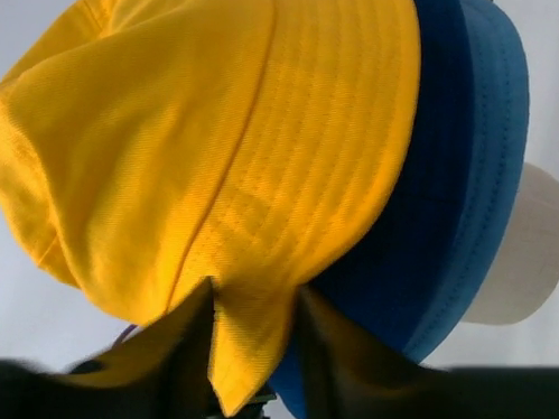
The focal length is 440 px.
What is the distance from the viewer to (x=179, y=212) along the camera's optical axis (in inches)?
5.81

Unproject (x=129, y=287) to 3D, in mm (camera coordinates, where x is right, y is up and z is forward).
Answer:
(-57, -29, 162)

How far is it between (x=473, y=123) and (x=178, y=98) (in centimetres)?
9.8

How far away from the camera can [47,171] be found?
0.496 feet

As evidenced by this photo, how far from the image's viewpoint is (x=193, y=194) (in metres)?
0.14

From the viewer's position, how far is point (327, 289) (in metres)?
0.15

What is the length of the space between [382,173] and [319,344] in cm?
6.0

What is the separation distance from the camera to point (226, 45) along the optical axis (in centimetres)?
14.8

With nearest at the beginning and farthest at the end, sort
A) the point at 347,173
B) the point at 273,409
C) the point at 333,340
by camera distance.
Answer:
1. the point at 333,340
2. the point at 347,173
3. the point at 273,409

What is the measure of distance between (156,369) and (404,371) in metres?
0.04

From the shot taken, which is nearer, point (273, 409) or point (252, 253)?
point (252, 253)

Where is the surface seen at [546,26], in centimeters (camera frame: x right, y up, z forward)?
(37.1, 25.5, 63.5)

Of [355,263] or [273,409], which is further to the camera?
[273,409]

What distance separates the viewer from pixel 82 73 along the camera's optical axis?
0.487 ft

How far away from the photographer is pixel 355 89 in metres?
0.14

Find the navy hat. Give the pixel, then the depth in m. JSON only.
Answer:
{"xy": [435, 151], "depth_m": 0.149}

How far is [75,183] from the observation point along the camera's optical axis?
15.5cm

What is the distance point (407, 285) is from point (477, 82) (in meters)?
0.07
